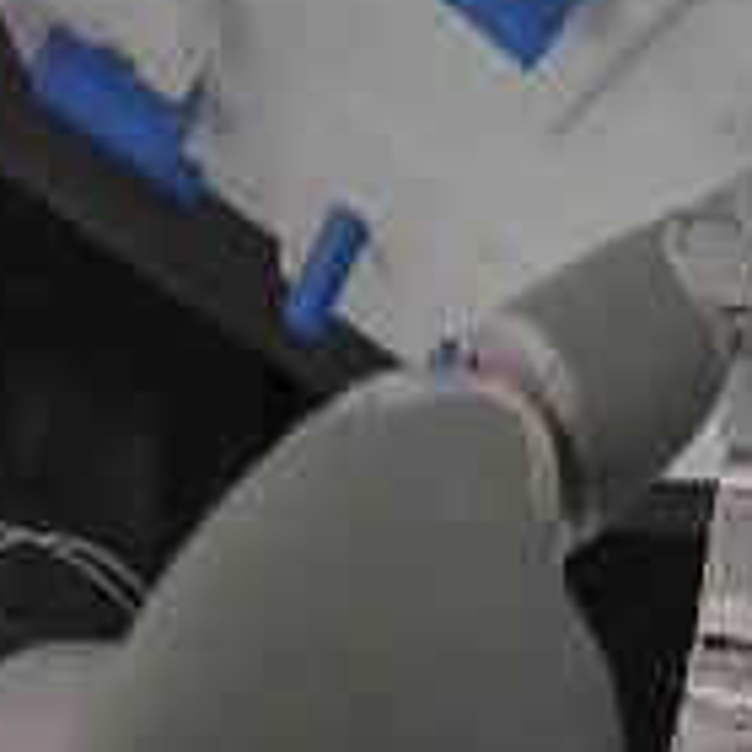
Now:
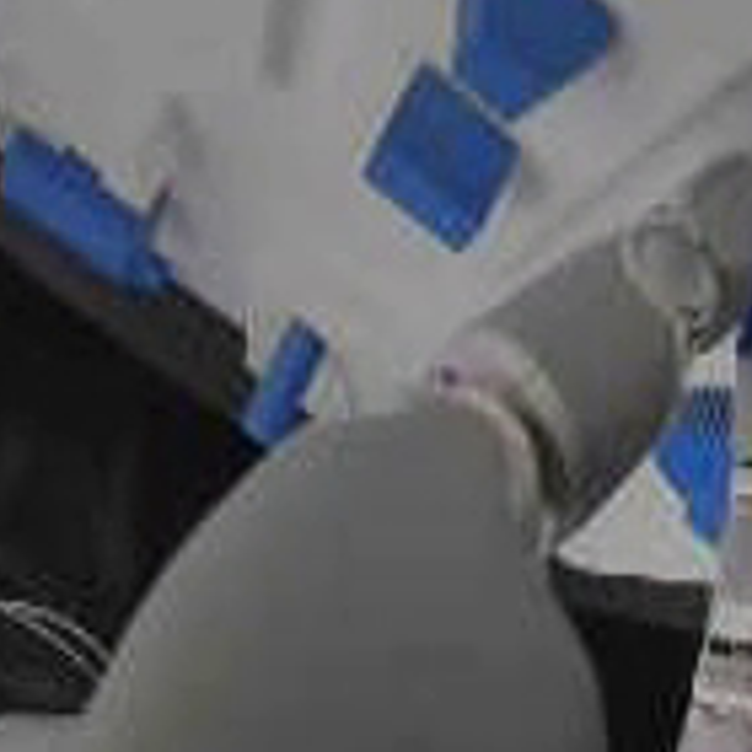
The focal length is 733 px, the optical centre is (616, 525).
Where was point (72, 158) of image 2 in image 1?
[107, 53]
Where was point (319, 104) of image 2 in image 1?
out of view
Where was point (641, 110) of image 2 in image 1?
out of view
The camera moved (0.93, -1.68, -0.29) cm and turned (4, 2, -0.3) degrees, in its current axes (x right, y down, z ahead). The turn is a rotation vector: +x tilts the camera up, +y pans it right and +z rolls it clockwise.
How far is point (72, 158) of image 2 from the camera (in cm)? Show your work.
In image 1: (107, 53)
Lens distortion: too large to triangulate
Estimated depth ≈ 21.0 cm
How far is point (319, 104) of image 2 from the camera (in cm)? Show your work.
In image 1: out of view, so can't triangulate
Estimated depth ≈ 14.8 cm
